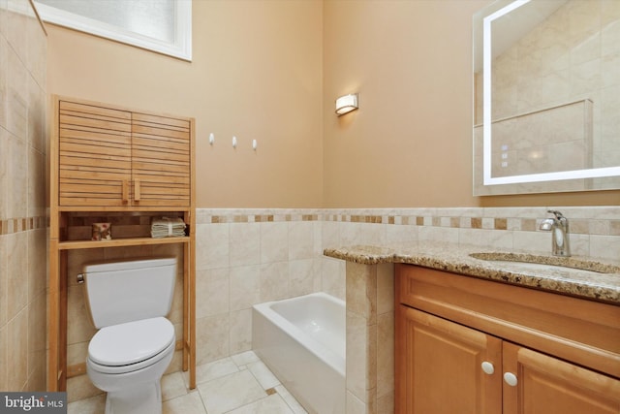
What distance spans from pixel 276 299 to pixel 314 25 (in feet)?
8.64

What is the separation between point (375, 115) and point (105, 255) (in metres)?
2.13

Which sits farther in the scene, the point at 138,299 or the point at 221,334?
the point at 221,334

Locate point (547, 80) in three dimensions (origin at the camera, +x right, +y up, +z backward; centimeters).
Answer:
(109, 58, -127)

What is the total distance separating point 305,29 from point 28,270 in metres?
2.75

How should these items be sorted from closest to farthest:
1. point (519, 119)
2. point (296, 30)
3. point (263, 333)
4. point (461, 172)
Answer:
point (519, 119) → point (461, 172) → point (263, 333) → point (296, 30)

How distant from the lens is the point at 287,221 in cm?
251

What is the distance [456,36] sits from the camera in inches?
63.4

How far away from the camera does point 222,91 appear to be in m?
2.22

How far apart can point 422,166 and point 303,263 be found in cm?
138

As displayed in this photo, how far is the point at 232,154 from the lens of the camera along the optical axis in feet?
7.39

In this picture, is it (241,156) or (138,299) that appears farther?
(241,156)

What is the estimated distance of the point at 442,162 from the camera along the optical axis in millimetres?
1690

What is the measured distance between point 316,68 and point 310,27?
0.39 m

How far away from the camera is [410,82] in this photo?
6.16 feet

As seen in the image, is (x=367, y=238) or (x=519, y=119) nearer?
(x=519, y=119)

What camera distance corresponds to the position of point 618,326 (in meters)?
0.66

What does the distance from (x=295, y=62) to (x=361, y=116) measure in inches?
35.3

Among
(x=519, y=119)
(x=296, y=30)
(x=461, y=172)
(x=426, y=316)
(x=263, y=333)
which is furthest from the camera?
(x=296, y=30)

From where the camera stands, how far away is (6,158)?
1.14 m

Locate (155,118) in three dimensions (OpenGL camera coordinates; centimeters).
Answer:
(-95, 54, -170)

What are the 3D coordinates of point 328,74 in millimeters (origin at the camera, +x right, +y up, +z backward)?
(182, 1281, -2670)

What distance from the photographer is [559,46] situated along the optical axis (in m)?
1.24
